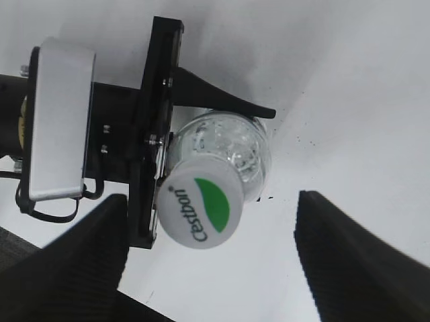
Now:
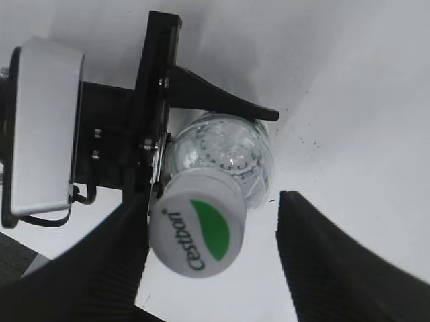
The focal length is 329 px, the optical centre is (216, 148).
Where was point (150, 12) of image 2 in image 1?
[155, 17]
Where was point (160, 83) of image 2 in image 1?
[164, 83]
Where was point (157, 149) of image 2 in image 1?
[161, 145]
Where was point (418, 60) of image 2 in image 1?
[407, 62]
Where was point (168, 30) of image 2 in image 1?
[172, 34]
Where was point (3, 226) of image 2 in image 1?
[21, 212]
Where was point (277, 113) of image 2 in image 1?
[274, 110]
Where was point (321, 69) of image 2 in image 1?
[316, 71]
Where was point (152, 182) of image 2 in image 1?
[156, 178]
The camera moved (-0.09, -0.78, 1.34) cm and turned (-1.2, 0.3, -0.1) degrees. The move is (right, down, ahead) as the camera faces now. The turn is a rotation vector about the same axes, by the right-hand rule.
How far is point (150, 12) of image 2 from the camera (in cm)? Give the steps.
Same point in image 1: (155, 17)
Lens distortion: small
Corrected for the turn = (155, 17) rotated by (1.2, -0.3, 0.1) degrees = (153, 9)
Disparity in x = 153 − 150 = 3 px, too small to triangulate
Estimated depth ≈ 20.1 cm
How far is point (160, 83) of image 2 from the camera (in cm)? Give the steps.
Same point in image 1: (164, 83)
Lens distortion: small
Corrected for the turn = (164, 83) rotated by (1.2, -0.3, 0.1) degrees = (162, 76)
Disparity in y = 76 − 83 = -7 px, too small to triangulate
Estimated depth ≈ 20.4 cm
